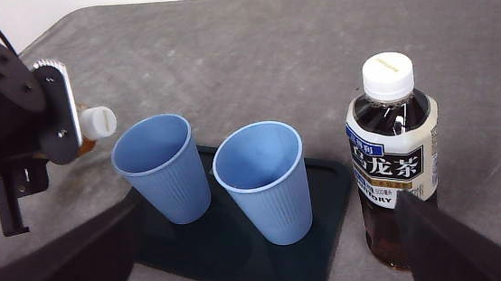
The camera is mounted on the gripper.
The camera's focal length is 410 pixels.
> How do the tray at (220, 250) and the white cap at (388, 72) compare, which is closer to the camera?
the white cap
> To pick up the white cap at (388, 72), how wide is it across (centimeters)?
2.9 cm
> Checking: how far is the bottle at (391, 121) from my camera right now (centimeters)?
25.8 cm
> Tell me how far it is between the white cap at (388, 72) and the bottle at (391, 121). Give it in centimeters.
3.2 cm
